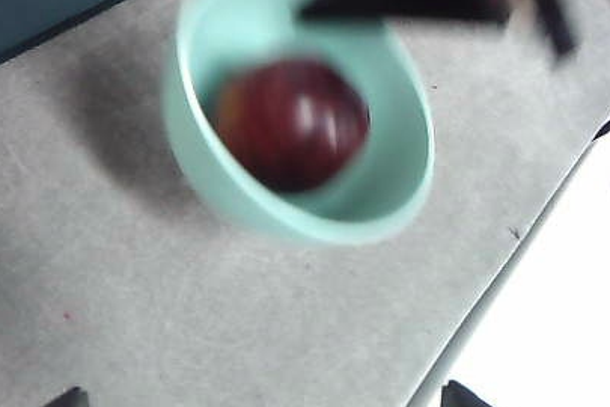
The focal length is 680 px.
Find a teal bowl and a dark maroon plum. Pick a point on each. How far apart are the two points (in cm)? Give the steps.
Teal bowl: pixel (241, 23), depth ~ 30.1 cm
Dark maroon plum: pixel (291, 118), depth ~ 28.5 cm
Offset across the image ~ 4.9 cm
Depth offset = 30.1 - 28.5 = 1.6 cm
Distance = sqrt(offset across the image**2 + depth offset**2) = sqrt(4.9**2 + 1.6**2) = 5.2 cm
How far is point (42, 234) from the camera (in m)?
0.301
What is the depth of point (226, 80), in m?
0.310
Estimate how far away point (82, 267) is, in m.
0.304
